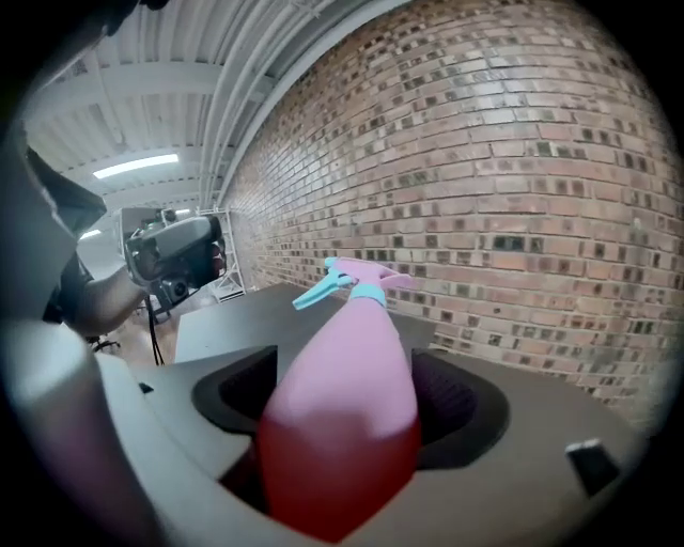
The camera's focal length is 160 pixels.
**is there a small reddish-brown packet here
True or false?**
false

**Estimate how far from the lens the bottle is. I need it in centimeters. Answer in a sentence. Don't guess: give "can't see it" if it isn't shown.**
It's 5 cm away.

